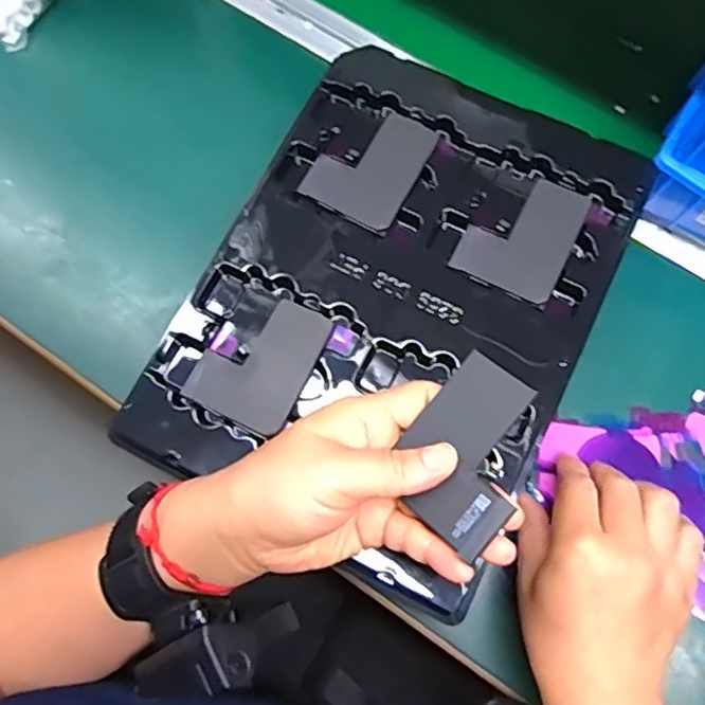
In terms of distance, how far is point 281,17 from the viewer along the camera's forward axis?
496 millimetres

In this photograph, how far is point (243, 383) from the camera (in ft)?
1.15

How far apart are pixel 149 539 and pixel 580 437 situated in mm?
264

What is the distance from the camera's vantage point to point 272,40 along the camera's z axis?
0.51 m

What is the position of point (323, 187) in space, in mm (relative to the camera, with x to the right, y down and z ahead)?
(-18, -101, 379)

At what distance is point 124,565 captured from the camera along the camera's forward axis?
300 mm

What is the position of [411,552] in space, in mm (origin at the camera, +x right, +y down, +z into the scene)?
(27, 92, 286)

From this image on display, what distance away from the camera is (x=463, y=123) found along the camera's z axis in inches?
14.93

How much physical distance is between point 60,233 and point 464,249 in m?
0.28

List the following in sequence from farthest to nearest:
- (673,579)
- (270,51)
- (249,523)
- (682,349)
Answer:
1. (270,51)
2. (682,349)
3. (673,579)
4. (249,523)

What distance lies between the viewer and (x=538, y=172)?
0.38 meters

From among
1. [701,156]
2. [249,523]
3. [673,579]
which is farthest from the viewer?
[701,156]

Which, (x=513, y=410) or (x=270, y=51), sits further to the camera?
(x=270, y=51)

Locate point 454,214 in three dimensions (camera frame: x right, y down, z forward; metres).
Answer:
(0.061, -0.082, 0.369)

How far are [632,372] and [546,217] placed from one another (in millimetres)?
122

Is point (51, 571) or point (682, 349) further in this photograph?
point (682, 349)

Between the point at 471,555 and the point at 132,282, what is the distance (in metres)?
0.29

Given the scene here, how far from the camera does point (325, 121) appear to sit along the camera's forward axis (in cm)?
39.0

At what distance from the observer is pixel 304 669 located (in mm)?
521

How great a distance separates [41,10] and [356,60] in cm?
26.8

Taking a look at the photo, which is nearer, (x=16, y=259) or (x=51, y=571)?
(x=51, y=571)

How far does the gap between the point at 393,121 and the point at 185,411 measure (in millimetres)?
219

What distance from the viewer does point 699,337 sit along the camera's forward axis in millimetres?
412
